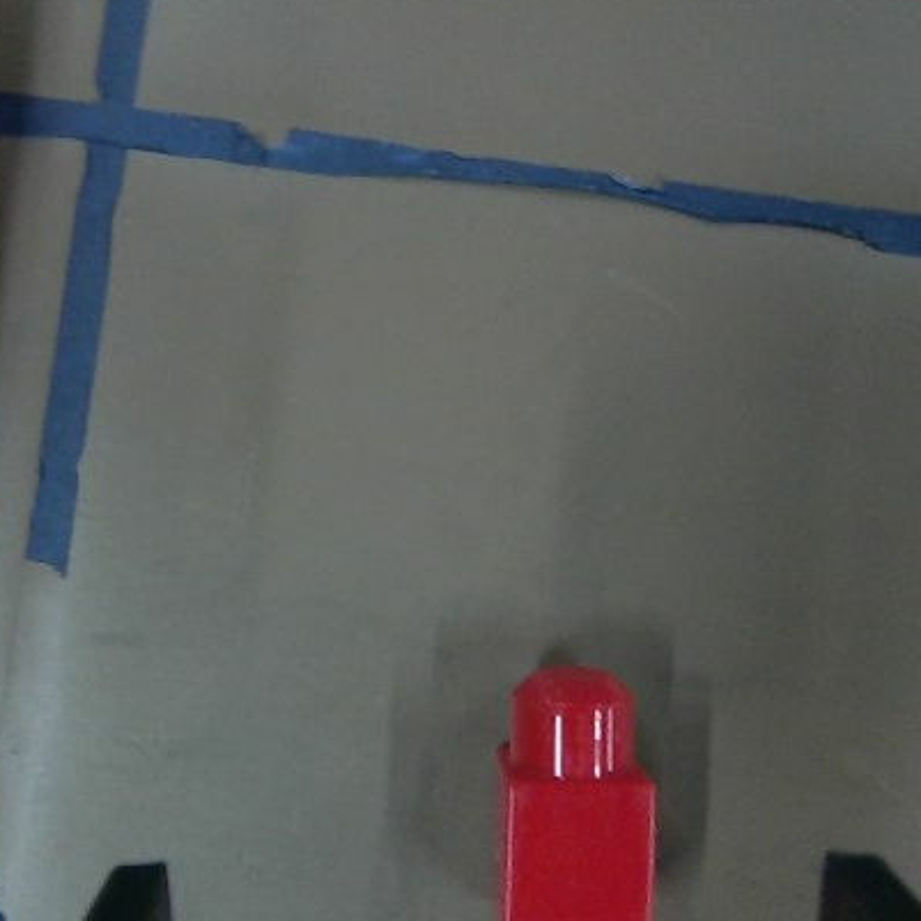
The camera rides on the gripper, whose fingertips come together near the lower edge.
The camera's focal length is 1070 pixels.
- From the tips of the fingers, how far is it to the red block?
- Roughly 6.7 centimetres.
